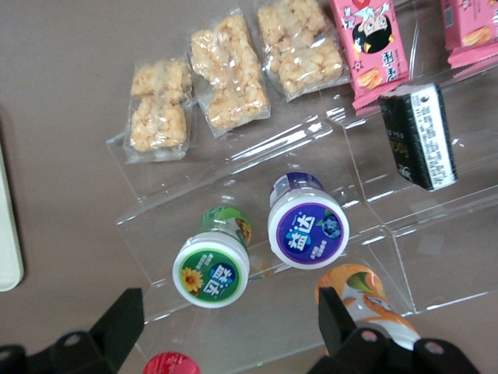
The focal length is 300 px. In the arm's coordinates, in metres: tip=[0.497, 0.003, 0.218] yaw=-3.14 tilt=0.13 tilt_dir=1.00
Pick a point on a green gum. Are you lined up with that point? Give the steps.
Green gum: at (214, 266)
Where the gripper would land: (258, 187)
Offset right in the image ≈ -0.022 m
Offset up in the image ≈ -0.016 m
Image right, in the arm's axes = (cos(yaw), sin(yaw)) = (cos(-3.14), sin(-3.14)) = (-1.000, -0.002)
Image up, in the arm's axes = (-sin(yaw), cos(yaw)) = (0.002, -1.000)
Move = offset right × image right + offset up × image up = -0.022 × (-1.000, -0.002) + (-0.016) × (0.002, -1.000) = (0.022, 0.016) m
New position = tip + move = (0.497, 0.003) + (0.022, 0.016) = (0.519, 0.019) m
Distance to move = √(0.022² + 0.016²) = 0.027 m
Lined up (within 0.02 m)? 0.027 ≥ 0.02, so no
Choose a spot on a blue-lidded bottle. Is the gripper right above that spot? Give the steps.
Blue-lidded bottle: at (306, 224)
Where the gripper would land: (258, 187)
Offset right in the image ≈ 0.042 m
Offset up in the image ≈ 0.017 m (measured parallel to the ground, though from here the point appears below the landing spot)
Image right, in the arm's axes = (cos(yaw), sin(yaw)) = (cos(-3.14), sin(-3.14)) = (-1.000, -0.002)
Image up, in the arm's axes = (-sin(yaw), cos(yaw)) = (0.002, -1.000)
Move = offset right × image right + offset up × image up = 0.042 × (-1.000, -0.002) + 0.017 × (0.002, -1.000) = (-0.042, -0.017) m
New position = tip + move = (0.497, 0.003) + (-0.042, -0.017) = (0.455, -0.014) m
Distance to move = √((-0.042)² + (-0.017)²) = 0.045 m
Lined up (within 0.02 m)? 0.045 ≥ 0.02, so no
